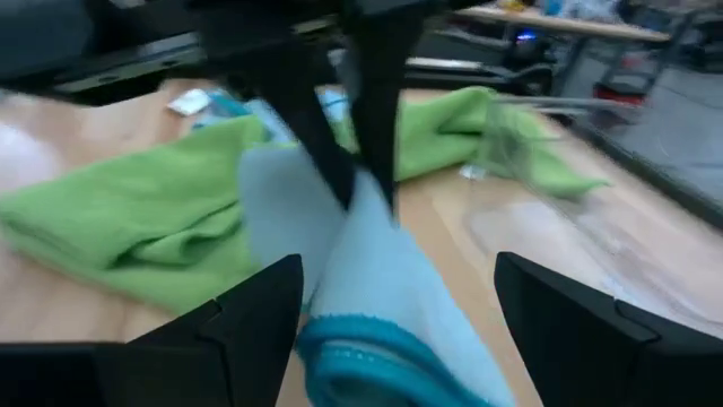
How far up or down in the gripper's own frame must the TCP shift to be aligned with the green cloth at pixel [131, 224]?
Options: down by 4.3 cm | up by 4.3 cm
down by 4.3 cm
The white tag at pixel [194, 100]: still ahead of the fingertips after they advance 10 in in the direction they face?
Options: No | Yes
Yes
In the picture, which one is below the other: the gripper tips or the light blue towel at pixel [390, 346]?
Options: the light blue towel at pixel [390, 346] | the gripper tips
the light blue towel at pixel [390, 346]
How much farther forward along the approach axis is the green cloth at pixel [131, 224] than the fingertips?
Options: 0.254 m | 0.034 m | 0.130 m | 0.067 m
0.130 m
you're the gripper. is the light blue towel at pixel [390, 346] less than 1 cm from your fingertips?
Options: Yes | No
No
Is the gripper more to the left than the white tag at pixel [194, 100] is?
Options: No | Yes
No
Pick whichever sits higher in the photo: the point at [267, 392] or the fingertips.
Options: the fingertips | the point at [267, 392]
the fingertips
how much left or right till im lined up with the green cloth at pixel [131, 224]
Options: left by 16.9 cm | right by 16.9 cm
left by 16.9 cm
